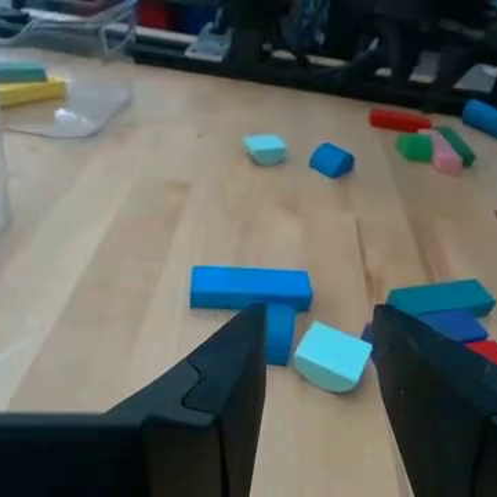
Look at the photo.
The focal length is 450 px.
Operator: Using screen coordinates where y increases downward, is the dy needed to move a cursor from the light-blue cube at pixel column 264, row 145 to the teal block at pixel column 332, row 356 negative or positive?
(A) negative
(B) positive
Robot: B
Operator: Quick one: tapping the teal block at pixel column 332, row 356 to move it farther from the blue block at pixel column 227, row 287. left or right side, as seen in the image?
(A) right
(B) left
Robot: B
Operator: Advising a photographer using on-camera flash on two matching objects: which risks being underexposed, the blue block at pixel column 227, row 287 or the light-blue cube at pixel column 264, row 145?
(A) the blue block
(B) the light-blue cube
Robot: B
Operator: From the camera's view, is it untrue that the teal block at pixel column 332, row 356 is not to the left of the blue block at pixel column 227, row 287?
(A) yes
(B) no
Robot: B
